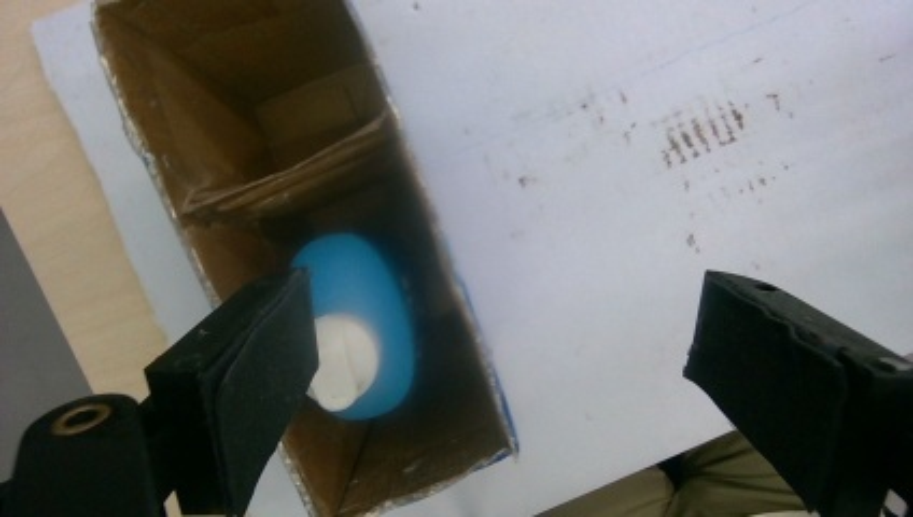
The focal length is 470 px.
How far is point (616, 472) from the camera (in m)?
0.386
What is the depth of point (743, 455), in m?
0.537
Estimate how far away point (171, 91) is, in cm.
23.2
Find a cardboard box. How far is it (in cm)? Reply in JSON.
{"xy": [257, 113], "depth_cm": 34.9}
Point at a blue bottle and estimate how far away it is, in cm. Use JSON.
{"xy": [362, 317], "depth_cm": 18.4}
